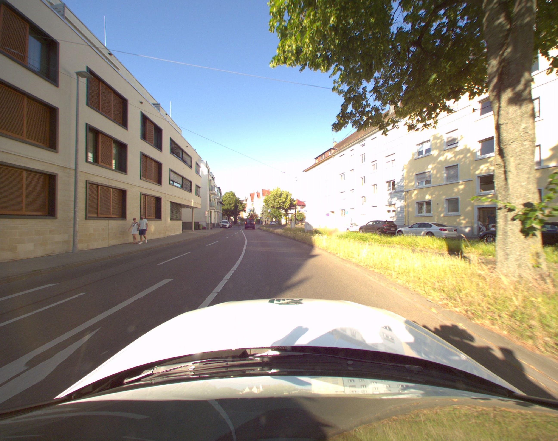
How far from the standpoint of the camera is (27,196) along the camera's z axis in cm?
861

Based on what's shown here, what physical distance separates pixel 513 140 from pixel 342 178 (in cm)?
3318

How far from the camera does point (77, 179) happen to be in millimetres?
10223

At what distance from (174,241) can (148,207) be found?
3.54m

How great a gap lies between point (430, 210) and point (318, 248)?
56.4ft

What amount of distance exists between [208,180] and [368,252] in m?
34.8

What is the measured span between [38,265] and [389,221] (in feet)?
78.2

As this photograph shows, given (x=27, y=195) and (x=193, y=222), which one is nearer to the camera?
(x=27, y=195)

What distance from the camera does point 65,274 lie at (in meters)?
6.74

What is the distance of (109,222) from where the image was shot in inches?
496

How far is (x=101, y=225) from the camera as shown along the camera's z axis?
12.0 m

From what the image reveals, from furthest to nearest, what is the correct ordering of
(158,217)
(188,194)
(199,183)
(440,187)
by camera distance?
(199,183), (188,194), (440,187), (158,217)

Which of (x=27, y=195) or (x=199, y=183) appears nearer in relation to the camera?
(x=27, y=195)

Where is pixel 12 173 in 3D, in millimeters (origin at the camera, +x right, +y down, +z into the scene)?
(-10542, -1763, 8144)

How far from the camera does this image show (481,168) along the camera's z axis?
1683 cm

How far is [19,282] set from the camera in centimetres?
587

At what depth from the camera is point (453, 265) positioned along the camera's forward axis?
16.0 ft

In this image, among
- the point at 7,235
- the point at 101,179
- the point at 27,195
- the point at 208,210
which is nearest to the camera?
the point at 7,235

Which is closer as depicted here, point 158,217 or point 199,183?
point 158,217

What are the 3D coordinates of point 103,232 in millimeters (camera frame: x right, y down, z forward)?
(-10456, 789, 12187)

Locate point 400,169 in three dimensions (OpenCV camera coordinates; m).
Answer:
(13.54, -5.61, 24.01)

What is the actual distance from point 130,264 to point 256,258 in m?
4.89

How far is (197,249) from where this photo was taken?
39.3 feet
